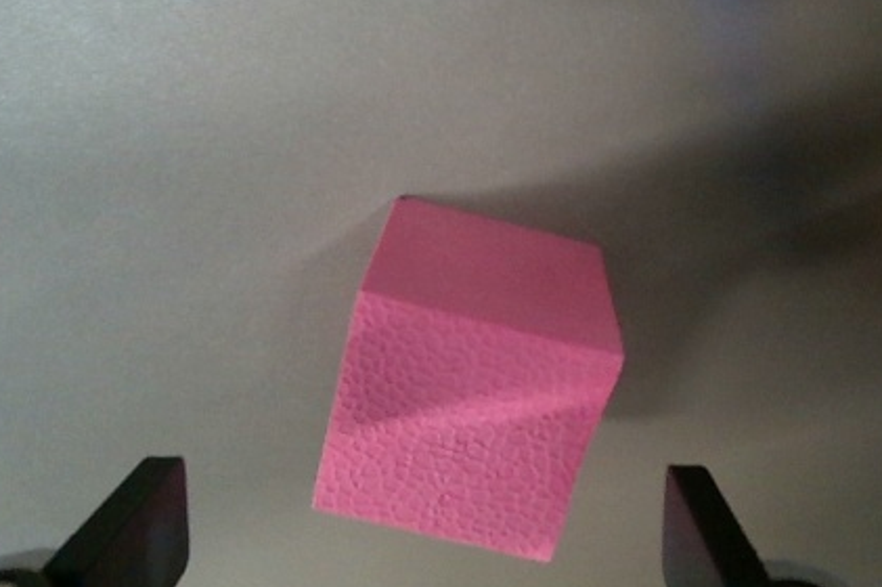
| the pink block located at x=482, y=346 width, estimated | 5.8 centimetres |
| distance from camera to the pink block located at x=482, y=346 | 17.6 centimetres |
